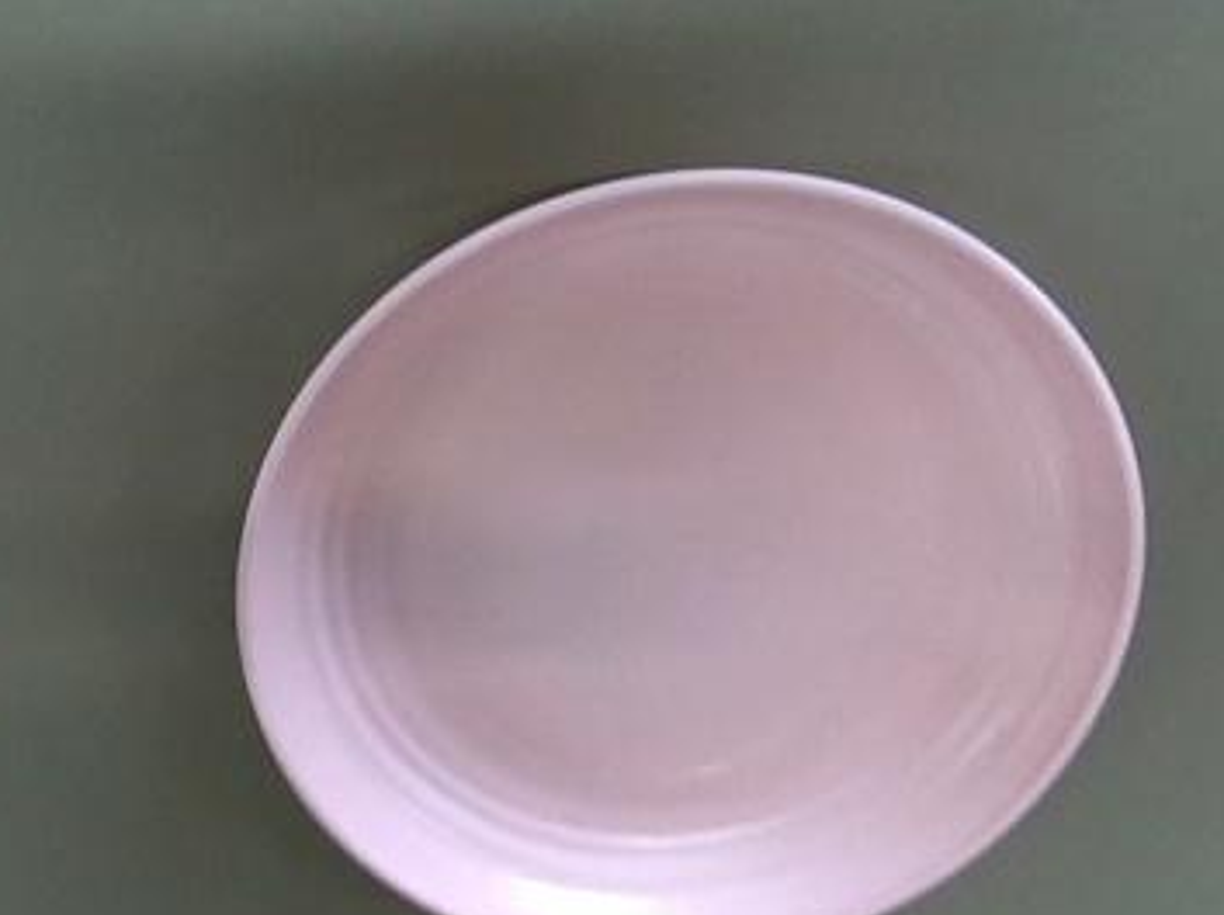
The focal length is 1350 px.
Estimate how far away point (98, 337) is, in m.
0.29
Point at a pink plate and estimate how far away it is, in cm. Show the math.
Position in the image: (688, 556)
Endpoints: (240, 566), (1139, 566)
Size in pixels = 1139 - 240 = 899 px
True size ~ 19.4 cm
Depth = focal length * true size / size in pixels = 1350 * 19.4 / 899 = 29.1 cm
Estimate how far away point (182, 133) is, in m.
0.27
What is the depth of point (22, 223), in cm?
27.8
